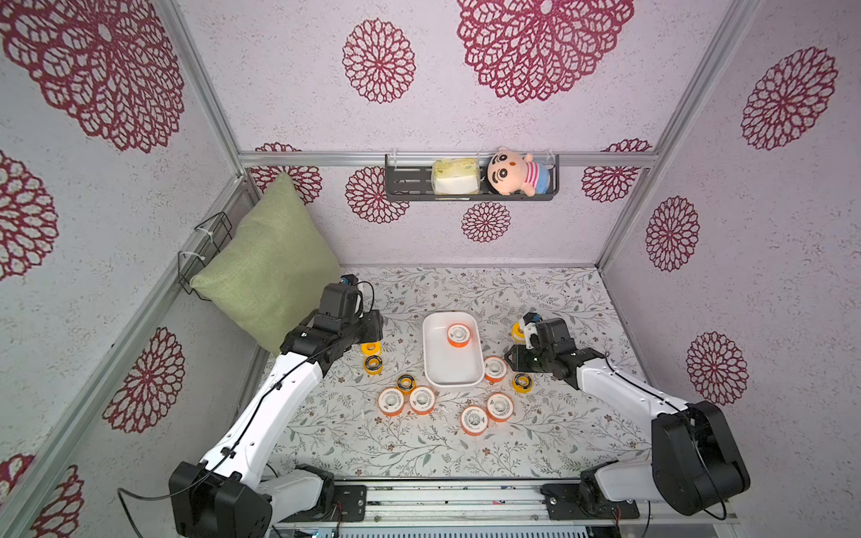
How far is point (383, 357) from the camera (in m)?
0.995
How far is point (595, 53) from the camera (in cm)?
77.8
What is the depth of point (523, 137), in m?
0.931
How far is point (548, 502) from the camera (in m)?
0.752
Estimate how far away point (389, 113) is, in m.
0.874
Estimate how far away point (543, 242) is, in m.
1.226
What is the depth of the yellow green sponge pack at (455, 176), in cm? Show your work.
Physical size ≈ 13.6 cm
Edge pixels: (430, 176), (480, 176)
Apparent size = 480 - 430 = 50 px
Focal length ≈ 330 px
Distance from the camera = focal length × physical size / apparent size = 330 × 13.6 / 50 = 89.8 cm
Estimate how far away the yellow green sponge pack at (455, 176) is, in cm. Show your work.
Physical size ≈ 10.1 cm
Edge pixels: (455, 158), (455, 195)
Apparent size = 195 - 158 = 37 px
Distance from the camera = focal length × physical size / apparent size = 330 × 10.1 / 37 = 90.1 cm
